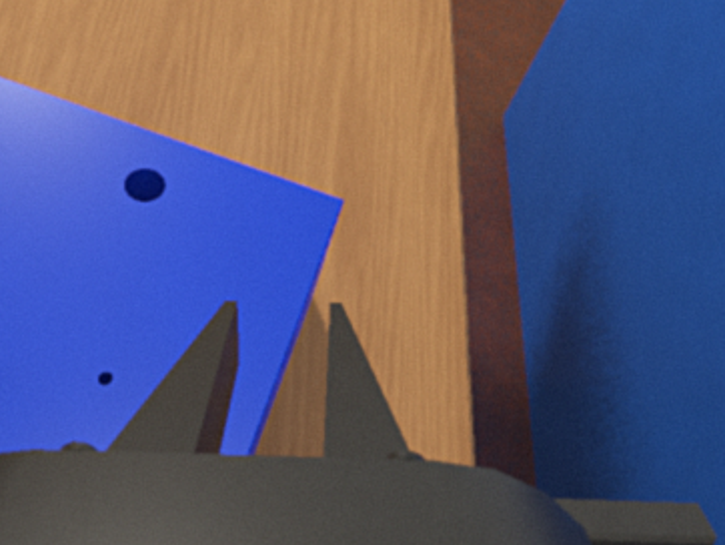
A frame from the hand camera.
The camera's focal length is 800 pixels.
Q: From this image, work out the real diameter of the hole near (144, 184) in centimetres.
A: 1.3
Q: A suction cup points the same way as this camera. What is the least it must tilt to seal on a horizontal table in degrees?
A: 31
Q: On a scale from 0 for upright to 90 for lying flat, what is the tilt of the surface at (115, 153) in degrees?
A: 90
